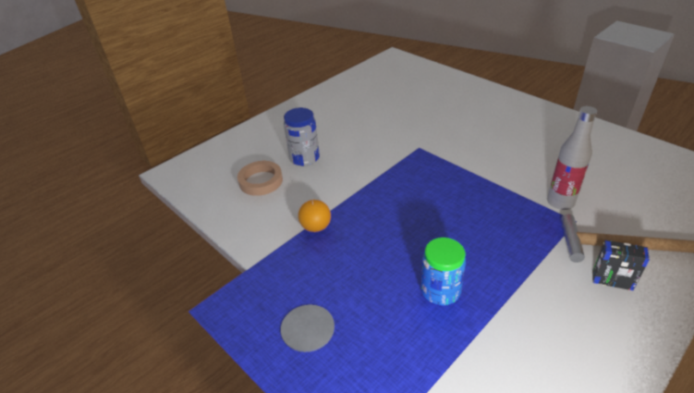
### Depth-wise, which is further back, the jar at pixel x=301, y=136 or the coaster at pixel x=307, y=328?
The jar.

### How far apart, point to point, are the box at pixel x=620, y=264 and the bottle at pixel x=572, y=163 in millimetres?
226 mm.

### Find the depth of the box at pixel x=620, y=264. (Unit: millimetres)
852 mm.

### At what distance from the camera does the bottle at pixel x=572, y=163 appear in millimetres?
974 mm.

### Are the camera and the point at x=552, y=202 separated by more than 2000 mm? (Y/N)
N.

